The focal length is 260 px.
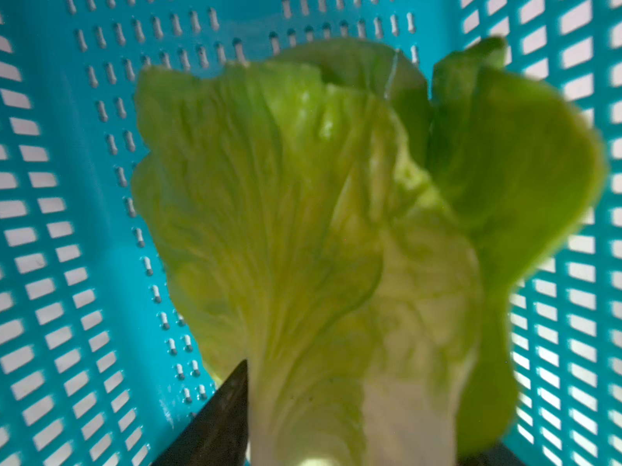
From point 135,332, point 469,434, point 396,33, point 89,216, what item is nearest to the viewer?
point 469,434

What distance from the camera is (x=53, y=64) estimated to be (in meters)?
0.148

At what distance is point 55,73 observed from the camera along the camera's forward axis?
0.149 metres

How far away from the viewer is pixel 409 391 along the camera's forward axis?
6.0 cm

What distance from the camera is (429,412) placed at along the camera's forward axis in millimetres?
59

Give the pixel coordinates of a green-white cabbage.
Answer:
[324, 241]

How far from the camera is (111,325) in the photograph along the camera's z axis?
0.584 ft

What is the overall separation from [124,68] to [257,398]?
170 millimetres

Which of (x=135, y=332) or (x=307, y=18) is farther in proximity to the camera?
(x=135, y=332)

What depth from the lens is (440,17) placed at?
13.6 centimetres

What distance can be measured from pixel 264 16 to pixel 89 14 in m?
0.087

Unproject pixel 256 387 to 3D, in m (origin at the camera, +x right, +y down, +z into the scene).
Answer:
(-0.014, 0.040, 0.074)

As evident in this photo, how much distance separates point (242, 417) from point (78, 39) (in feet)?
0.615

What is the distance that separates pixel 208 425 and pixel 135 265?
139 millimetres

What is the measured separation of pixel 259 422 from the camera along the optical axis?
7.0 centimetres

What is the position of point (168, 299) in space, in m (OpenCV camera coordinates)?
(-0.092, 0.040, 0.182)

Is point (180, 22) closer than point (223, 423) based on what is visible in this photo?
No

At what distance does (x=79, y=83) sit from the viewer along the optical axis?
0.151m
